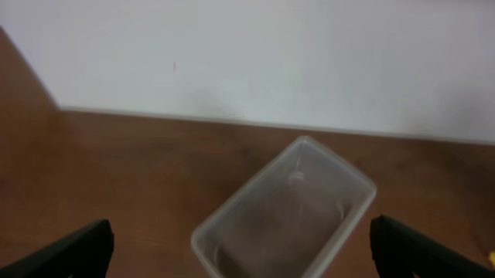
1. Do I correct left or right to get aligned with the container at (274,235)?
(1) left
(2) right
(2)
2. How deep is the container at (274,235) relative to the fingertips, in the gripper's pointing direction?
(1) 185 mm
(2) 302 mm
(2)
